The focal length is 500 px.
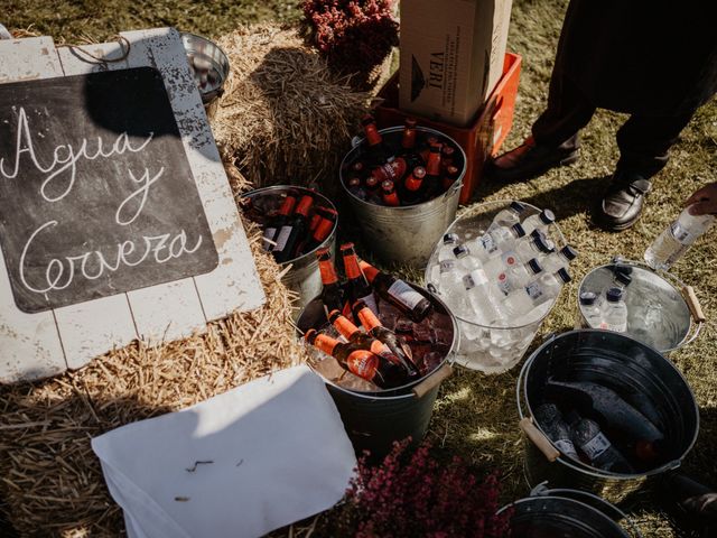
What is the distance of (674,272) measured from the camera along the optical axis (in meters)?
3.35

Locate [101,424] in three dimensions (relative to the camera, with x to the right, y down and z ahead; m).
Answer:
(-0.90, 0.54, 1.77)

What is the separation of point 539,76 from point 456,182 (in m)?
2.27

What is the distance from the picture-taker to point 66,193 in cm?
191

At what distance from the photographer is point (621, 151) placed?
11.3ft

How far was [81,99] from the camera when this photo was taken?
1.96m

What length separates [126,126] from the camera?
200cm

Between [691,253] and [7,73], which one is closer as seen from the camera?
[7,73]

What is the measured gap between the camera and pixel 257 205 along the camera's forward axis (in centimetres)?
293

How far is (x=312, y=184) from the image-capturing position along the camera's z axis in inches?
128

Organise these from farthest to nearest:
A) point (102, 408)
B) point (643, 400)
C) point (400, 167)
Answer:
point (400, 167) → point (643, 400) → point (102, 408)

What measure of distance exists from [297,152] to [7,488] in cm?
215

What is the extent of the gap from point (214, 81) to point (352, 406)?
209 cm

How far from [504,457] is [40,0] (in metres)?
5.13

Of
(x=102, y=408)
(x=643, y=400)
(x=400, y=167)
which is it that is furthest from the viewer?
(x=400, y=167)

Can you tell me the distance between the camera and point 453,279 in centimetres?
288

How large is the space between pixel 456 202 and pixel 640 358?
1379mm

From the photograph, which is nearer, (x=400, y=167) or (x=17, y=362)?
(x=17, y=362)

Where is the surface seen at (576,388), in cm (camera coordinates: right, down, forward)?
(105, 58, 244)

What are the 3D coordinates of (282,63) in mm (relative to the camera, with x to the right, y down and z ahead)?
(-469, -1274, 3127)

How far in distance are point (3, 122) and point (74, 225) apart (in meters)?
0.45

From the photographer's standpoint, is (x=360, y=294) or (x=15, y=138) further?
(x=360, y=294)

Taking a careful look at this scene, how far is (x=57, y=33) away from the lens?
4.20 meters
